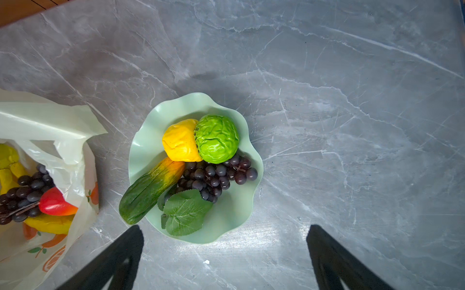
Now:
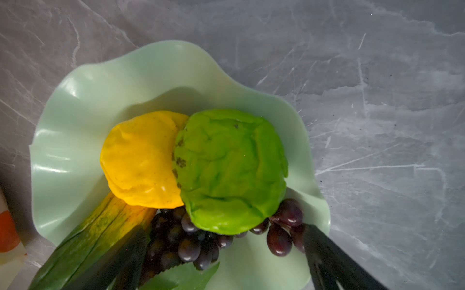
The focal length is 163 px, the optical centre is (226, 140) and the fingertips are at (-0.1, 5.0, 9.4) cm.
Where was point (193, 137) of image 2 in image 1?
[202, 121]
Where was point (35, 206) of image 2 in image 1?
[129, 163]
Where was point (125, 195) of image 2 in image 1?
[173, 150]
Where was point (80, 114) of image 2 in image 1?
[157, 120]
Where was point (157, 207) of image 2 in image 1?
[186, 161]
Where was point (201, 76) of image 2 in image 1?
[206, 105]
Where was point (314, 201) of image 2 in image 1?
[254, 155]
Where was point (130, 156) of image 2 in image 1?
[177, 133]
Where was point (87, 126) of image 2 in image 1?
[158, 127]
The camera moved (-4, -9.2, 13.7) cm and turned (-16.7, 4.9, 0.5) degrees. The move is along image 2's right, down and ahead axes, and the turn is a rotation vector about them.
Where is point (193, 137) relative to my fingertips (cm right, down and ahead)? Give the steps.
In image 1: (202, 121)
Lens distortion: small, but non-square pixels can throw off triangulation
Depth: about 8.6 cm
Right of the camera = (x - centre x) * depth / focal length = (193 - 226) * 8.6 / 163 = -1.7 cm
Down from the camera = (y - centre y) * depth / focal length = (137 - 140) * 8.6 / 163 = -0.2 cm
Offset = (right, down, depth) - fingertips = (-1.7, -0.2, 8.6) - (-0.1, 5.0, 9.4) = (-1.6, -5.2, -0.8) cm
Between the fingers? no
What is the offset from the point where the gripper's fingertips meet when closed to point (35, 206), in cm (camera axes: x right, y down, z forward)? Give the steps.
In image 1: (129, 163)
Lens distortion: small
Corrected for the turn = (129, 163) rotated by (16.7, -4.9, -0.5) degrees = (109, 116)
Disparity in y = 116 - 206 = -90 px
Pixels from centre = 116 - 140 = -24 px
Depth = (focal length * move down - pixels from centre * move ahead) / disparity = (163 * (-9.2) - (-24) * 13.7) / (-90) = (-1499.6 - (-328.8)) / (-90) = -1170.8 / (-90) = 13.0 cm
Right of the camera: about -15.3 cm
Down from the camera: about 5.0 cm
Offset = (right, down, depth) - fingertips = (-15.3, 5.0, 13.0) - (-0.1, 5.0, 9.4) = (-15.2, 0.0, 3.6) cm
Between the fingers? no
